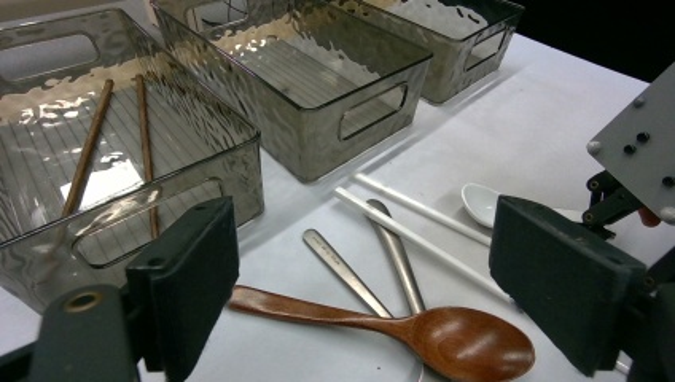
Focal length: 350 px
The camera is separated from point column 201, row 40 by 31 cm.
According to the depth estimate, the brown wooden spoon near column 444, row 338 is 19 cm from the camera.
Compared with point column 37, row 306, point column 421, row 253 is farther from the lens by 7 cm.
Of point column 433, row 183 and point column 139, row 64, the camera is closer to point column 433, row 183.
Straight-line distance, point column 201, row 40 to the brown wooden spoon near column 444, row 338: 31 cm.
